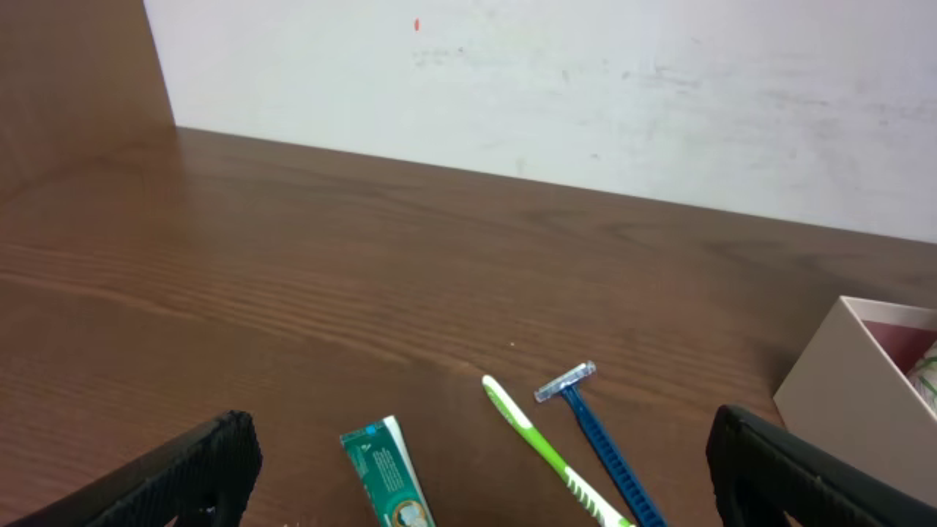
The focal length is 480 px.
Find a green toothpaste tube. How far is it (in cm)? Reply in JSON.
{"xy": [375, 447], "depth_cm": 26.4}
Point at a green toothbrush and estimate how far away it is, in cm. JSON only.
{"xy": [596, 505], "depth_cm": 24.5}
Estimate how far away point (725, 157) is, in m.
0.551
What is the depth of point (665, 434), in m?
0.299
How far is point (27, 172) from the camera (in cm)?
49.7
